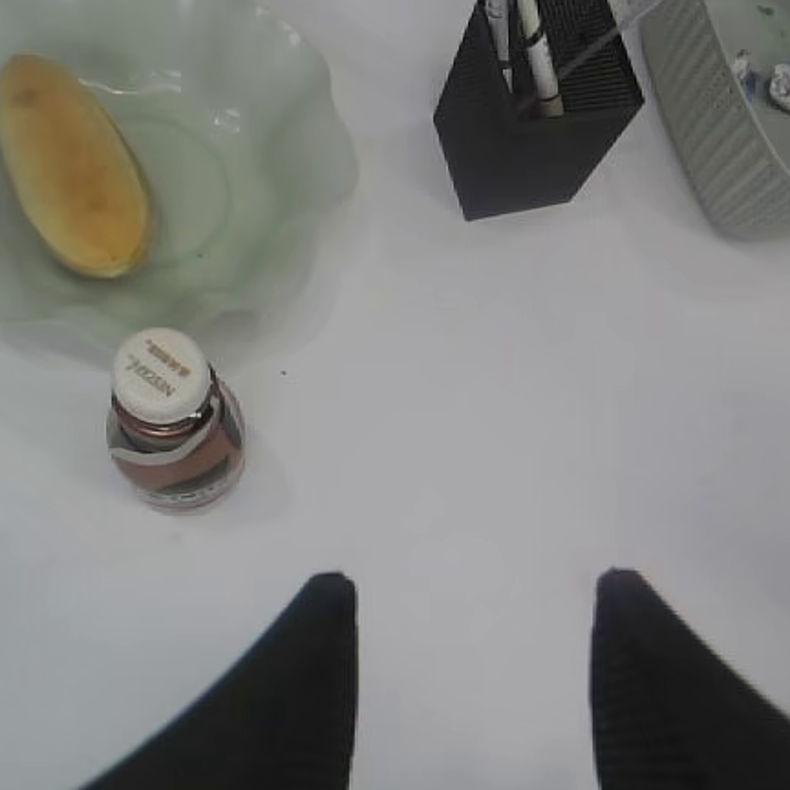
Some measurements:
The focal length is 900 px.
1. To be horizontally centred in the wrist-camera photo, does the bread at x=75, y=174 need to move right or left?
right
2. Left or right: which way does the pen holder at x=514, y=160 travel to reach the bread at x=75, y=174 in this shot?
left
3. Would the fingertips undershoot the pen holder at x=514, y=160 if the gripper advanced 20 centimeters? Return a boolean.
true
